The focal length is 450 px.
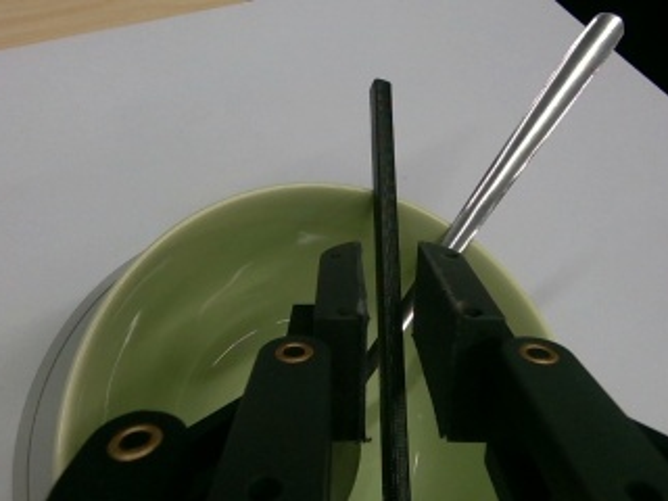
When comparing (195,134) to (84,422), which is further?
(195,134)

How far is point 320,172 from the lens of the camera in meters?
0.224

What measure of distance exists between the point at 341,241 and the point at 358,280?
5.5 cm

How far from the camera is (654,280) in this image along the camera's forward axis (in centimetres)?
24.9

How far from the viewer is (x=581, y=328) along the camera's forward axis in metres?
0.218

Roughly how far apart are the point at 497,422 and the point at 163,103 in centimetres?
20.9

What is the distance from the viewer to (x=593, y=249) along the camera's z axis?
24.7cm

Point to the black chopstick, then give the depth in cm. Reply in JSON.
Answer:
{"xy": [383, 209], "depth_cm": 11.0}

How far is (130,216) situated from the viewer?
7.38 inches

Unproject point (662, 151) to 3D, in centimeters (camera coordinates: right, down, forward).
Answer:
(23.6, -7.1, 31.5)

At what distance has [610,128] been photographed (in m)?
0.311

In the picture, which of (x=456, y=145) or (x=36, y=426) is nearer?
(x=36, y=426)

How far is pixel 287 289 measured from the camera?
0.153 meters

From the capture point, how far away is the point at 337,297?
0.273 feet

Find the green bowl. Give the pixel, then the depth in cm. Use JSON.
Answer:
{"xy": [222, 282], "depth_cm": 13.6}

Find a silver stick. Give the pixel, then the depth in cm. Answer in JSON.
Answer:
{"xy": [535, 117], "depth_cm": 13.0}

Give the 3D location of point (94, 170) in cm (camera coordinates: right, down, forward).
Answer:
(-10.1, -3.4, 19.4)

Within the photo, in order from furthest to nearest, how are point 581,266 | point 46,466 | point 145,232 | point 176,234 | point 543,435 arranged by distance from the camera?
point 581,266, point 145,232, point 46,466, point 176,234, point 543,435

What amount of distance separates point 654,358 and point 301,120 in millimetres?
217

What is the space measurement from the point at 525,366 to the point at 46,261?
0.558 feet
